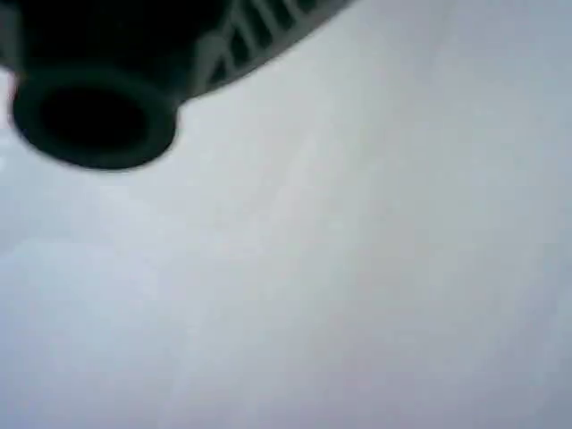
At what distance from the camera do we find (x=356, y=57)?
0.762ft

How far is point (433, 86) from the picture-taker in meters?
0.238

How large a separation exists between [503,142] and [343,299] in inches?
5.35

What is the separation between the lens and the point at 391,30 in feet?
0.751

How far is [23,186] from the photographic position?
246 mm

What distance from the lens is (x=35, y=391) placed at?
26.8 centimetres

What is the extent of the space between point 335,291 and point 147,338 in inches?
4.92

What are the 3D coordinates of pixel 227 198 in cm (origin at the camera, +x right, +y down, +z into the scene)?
(-3.3, -0.6, 24.9)

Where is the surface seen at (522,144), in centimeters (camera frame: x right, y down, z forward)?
(14.4, -3.8, 24.4)

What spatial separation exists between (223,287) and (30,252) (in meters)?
0.121

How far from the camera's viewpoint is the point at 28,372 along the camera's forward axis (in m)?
0.266

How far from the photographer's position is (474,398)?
27.0 cm

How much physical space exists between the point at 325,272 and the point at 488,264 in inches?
4.01

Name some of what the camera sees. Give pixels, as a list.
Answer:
- black sleeve (94, 117)

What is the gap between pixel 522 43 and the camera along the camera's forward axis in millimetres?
232
